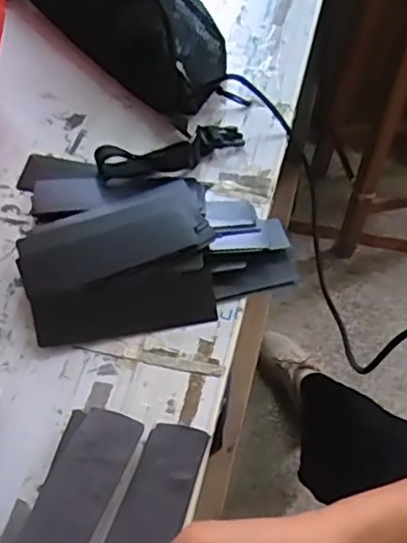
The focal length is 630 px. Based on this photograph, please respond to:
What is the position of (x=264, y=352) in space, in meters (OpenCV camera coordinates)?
(0.134, 0.181, 1.363)

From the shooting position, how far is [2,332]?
0.537m

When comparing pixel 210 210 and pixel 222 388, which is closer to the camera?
pixel 222 388

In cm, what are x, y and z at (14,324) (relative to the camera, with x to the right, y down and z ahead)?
(-15.6, 4.7, 53.8)

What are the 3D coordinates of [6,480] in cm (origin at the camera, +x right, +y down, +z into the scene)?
(-14.7, 15.6, 46.2)

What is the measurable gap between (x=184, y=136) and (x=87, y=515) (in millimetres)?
386

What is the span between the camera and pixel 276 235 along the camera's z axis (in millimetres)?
592

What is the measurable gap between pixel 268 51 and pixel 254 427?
783 mm

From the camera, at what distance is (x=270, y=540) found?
310 millimetres

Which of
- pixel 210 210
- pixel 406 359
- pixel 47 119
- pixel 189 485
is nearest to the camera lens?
pixel 189 485

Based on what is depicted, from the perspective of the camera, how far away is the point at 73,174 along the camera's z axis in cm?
64.1

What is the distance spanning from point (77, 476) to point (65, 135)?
14.52 inches

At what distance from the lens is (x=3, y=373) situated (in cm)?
51.5

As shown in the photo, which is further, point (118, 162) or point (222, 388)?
point (118, 162)

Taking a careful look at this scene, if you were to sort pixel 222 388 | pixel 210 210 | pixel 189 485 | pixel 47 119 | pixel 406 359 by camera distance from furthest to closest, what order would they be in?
1. pixel 406 359
2. pixel 47 119
3. pixel 210 210
4. pixel 222 388
5. pixel 189 485

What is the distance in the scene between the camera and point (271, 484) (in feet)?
4.025

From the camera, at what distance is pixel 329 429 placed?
838 mm

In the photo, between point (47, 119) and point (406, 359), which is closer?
point (47, 119)

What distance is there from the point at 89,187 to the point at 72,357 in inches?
7.08

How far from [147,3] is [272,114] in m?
0.165

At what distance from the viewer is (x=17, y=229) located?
23.71 inches

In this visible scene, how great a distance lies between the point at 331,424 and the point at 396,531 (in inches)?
20.70

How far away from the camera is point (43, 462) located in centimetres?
46.8
